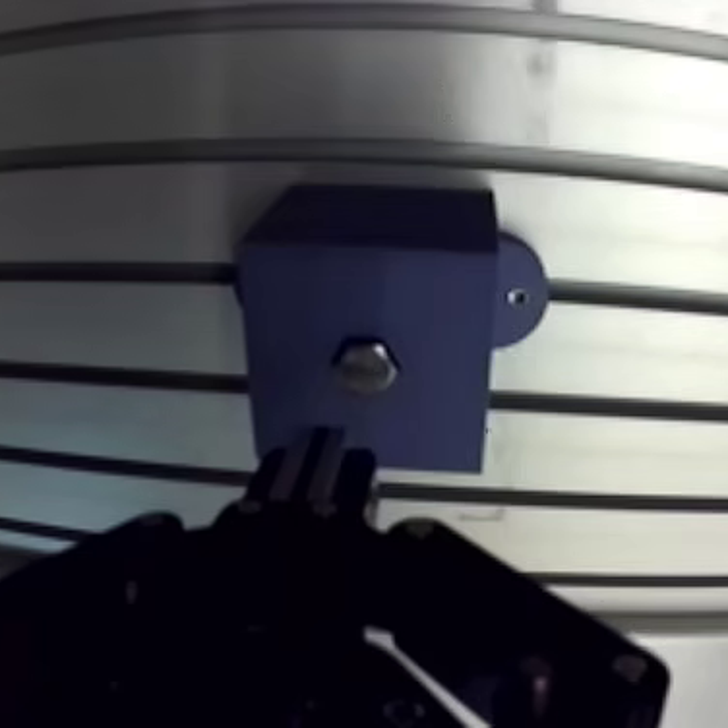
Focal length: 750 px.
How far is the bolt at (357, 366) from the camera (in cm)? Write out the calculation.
Physical size ≈ 1.8 cm
Edges: (335, 366), (397, 366)
Size in the image = 397 - 335 = 62 px
Depth = focal length * physical size / size in the image = 750 * 1.8 / 62 = 21.8 cm
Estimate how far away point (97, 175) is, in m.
0.26
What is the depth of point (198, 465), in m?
0.33
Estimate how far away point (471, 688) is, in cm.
11.4
